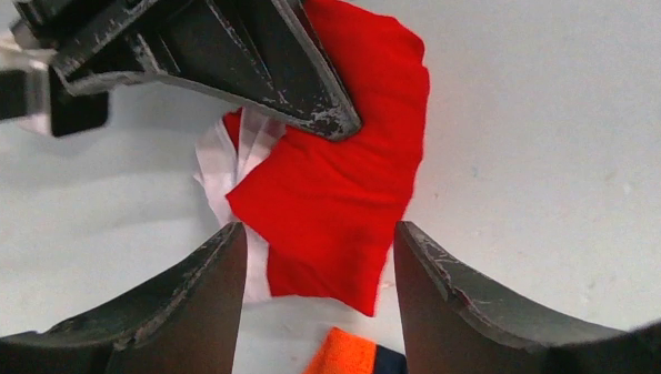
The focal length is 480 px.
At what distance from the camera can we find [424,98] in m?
0.175

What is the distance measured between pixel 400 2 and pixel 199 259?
151 millimetres

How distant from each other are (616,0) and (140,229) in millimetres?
246

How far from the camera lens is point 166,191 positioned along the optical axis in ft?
0.844

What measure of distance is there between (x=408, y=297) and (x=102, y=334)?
0.250 feet

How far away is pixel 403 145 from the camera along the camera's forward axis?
175 millimetres

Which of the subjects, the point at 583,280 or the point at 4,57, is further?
the point at 4,57

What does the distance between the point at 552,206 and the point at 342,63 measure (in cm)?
9.3

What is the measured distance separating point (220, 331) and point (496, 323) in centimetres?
6.3

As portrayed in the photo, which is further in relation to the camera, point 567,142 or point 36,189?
point 36,189

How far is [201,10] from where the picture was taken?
6.98 inches

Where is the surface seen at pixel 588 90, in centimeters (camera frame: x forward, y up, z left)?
(17.4, 3.5, -9.4)

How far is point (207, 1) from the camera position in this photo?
0.551 ft

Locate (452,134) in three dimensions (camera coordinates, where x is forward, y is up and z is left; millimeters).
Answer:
(194, 21, -49)

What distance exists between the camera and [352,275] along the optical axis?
18.5cm

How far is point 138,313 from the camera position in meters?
0.079

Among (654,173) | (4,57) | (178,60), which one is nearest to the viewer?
(654,173)

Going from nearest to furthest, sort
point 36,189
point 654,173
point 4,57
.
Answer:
point 654,173
point 4,57
point 36,189

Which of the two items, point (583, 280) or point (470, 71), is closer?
point (583, 280)

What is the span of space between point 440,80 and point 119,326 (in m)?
0.162

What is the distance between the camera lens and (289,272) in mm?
204

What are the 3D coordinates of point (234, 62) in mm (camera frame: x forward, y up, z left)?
(181, 48, 37)

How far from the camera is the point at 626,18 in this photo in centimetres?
17.1
